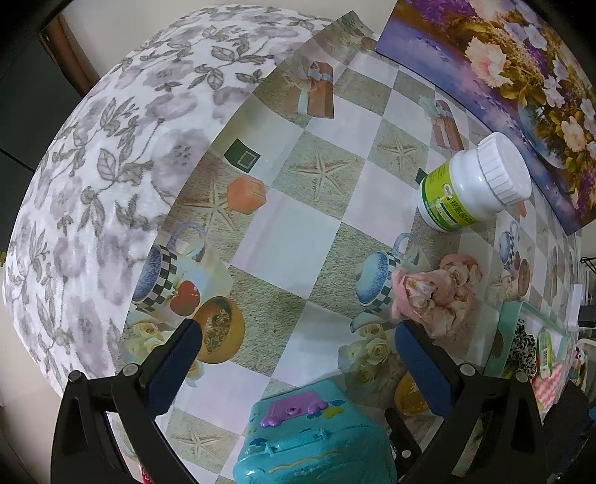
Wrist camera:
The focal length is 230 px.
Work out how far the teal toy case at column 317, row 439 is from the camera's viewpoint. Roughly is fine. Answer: 78 millimeters
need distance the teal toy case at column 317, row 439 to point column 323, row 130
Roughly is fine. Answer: 225 millimeters
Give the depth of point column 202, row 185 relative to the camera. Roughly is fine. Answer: 151 millimeters
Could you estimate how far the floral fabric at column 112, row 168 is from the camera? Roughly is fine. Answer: 162 millimeters
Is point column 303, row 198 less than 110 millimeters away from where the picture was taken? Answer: no
